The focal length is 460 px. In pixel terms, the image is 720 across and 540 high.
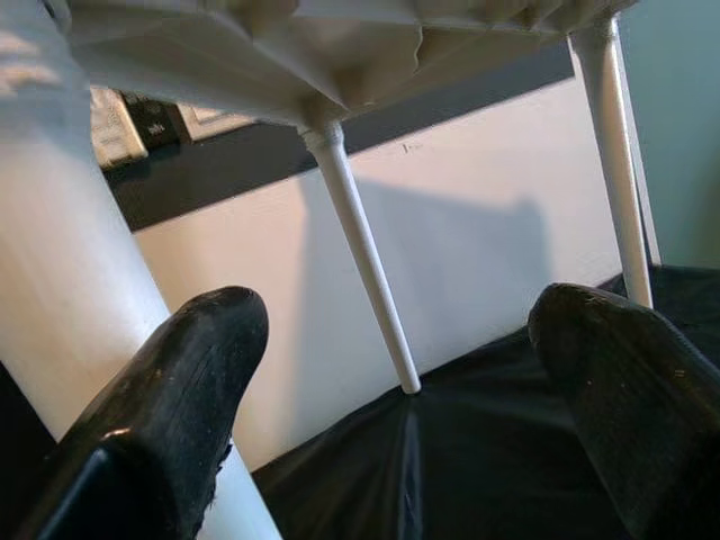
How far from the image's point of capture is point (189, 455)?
6.6cm

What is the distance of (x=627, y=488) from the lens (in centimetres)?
7.1

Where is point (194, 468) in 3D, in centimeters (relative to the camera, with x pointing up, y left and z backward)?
(-3.0, 2.5, -6.7)

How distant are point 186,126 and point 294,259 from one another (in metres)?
0.214

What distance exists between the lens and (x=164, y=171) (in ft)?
1.788

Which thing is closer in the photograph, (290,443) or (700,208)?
(290,443)

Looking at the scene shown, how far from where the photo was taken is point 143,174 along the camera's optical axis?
53.8 centimetres

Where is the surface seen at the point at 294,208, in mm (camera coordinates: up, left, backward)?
(81, 97, -621)

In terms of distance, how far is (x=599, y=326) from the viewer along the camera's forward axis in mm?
77

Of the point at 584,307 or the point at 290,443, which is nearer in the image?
the point at 584,307

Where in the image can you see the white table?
[339,46]

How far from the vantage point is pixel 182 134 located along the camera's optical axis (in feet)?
1.750

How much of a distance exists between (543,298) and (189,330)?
7.2 centimetres

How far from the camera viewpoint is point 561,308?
9.0 cm

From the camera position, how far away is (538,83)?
728 millimetres

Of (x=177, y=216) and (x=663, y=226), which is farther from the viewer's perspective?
(x=663, y=226)

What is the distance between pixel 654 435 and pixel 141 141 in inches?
22.16

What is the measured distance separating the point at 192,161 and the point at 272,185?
10.2cm
